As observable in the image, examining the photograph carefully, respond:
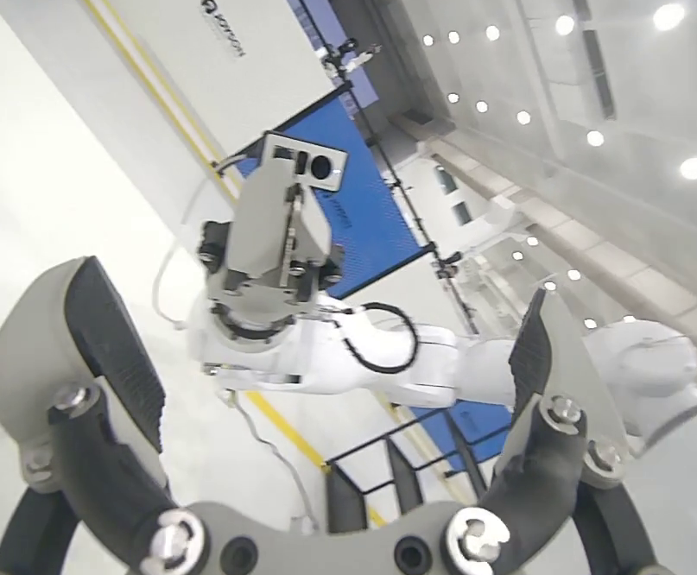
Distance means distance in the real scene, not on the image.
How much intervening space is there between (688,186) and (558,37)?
230.7cm

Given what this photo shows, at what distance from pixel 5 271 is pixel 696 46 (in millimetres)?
5350

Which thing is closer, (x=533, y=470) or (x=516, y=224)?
(x=533, y=470)

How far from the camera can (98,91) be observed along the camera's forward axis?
1.98 metres

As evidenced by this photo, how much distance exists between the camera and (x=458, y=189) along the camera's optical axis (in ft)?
22.16

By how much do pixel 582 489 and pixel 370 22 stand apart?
26.640 feet

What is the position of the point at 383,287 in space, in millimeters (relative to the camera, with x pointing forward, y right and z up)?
(3565, 296, 6)

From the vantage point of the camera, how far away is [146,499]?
69 mm

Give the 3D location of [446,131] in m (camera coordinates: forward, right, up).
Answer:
(7.268, 1.738, 2.773)

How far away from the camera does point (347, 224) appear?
318.8 cm

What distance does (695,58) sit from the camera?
12.124 ft

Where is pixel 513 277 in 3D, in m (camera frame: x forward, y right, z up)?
(6.387, 2.534, 0.154)

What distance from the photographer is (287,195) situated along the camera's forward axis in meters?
0.19

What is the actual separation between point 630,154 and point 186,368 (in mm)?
5883

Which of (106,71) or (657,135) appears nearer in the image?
(106,71)

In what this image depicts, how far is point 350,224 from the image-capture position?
3188 mm

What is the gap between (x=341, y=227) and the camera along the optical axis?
3.20 metres

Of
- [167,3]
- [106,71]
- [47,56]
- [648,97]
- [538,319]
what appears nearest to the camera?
[538,319]

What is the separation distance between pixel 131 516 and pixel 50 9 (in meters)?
2.69

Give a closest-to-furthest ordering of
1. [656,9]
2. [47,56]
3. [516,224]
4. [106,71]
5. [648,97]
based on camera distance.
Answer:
[47,56] → [106,71] → [656,9] → [648,97] → [516,224]

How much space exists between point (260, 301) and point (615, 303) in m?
6.21

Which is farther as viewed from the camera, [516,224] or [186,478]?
[516,224]

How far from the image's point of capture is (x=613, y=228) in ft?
18.42
